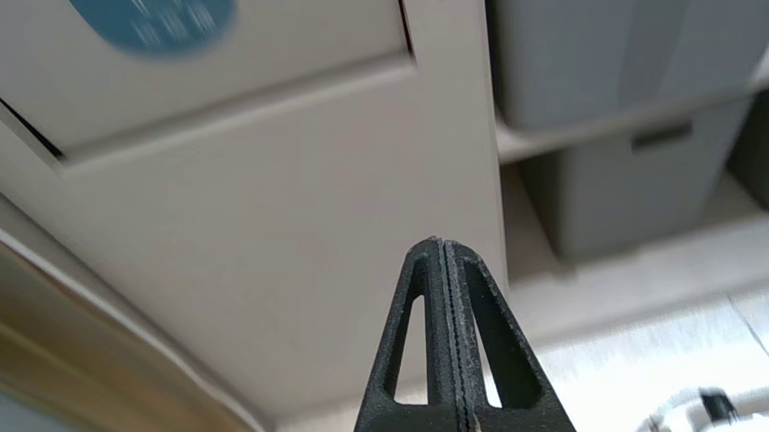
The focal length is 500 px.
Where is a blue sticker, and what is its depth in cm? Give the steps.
Pixel: (150, 23)
Opposite edges: (88, 24), (228, 24)
Apparent size = 228 - 88 = 140 px
True size ≈ 8.4 cm
Distance = focal length * true size / apparent size = 500 * 8.4 / 140 = 30.0 cm
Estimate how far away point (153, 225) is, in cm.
43.4
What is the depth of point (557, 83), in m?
0.422
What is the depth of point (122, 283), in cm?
48.5
